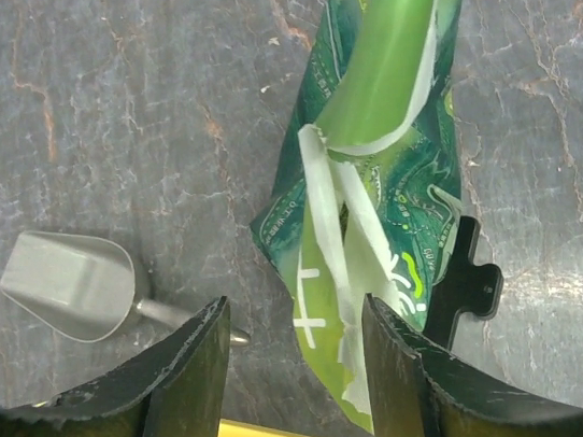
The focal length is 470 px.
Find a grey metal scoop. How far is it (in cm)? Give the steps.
Position in the image: (70, 286)
Edges: (65, 336), (123, 249)
Size in pixels = sqrt((123 - 65)^2 + (336 - 249)^2) = 105 px
Real size: about 8.4 cm
Depth = focal length * real size / size in pixels = 470 * 8.4 / 105 = 37.6 cm
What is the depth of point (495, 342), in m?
0.321
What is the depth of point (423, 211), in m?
0.250
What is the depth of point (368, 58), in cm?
13.8
